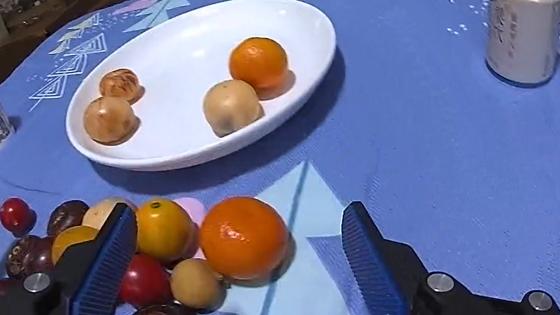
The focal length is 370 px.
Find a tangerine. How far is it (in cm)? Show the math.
Pixel: (243, 239)
Edges: (199, 238), (287, 238)
Size in pixels = 287 − 199 = 88 px
Actual size ≈ 4.5 cm
Depth = focal length × actual size ÷ size in pixels = 370 × 4.5 ÷ 88 = 18.9 cm
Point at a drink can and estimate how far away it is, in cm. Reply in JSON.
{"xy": [525, 7], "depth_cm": 19.3}
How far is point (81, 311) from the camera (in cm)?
6.6
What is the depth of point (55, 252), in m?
0.18
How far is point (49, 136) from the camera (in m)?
0.38
